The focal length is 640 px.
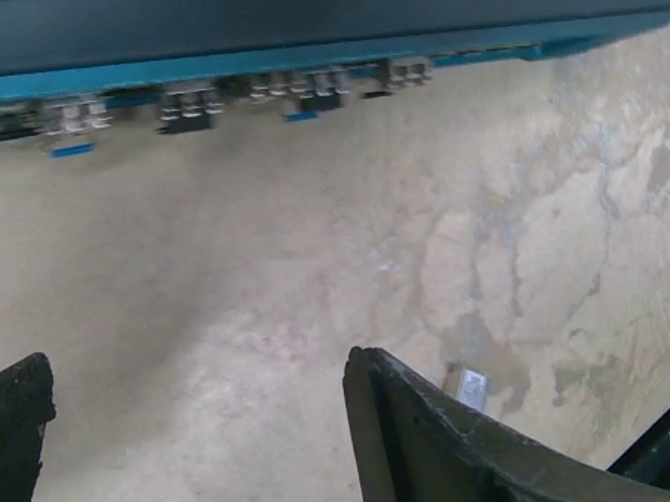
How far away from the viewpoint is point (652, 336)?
11.46 inches

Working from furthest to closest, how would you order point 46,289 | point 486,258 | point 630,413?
point 630,413 > point 486,258 > point 46,289

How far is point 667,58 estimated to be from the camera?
293 mm

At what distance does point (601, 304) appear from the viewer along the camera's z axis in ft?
0.904

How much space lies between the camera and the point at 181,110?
15.5 centimetres

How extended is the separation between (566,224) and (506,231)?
3.1 centimetres

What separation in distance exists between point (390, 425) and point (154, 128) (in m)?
0.110

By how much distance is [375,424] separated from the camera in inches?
5.61

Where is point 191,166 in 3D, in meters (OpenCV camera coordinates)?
(-0.044, -0.026, 0.190)

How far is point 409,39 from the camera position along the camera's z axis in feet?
0.581

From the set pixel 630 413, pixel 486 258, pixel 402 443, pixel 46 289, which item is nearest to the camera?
pixel 402 443

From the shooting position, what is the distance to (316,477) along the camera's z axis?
8.33 inches

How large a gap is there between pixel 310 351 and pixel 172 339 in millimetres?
47

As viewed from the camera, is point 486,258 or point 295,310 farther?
point 486,258

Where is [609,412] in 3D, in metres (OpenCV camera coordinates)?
(0.112, 0.067, 0.279)

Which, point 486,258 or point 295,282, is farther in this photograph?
point 486,258

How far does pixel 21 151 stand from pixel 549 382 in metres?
0.210

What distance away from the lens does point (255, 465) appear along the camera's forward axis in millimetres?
201

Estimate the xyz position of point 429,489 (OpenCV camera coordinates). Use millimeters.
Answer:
(15, 39, 107)

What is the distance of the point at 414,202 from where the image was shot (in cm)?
23.0

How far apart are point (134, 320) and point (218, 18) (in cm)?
8.8

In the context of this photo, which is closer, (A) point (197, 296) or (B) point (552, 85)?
(A) point (197, 296)

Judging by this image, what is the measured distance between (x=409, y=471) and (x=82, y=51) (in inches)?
4.33
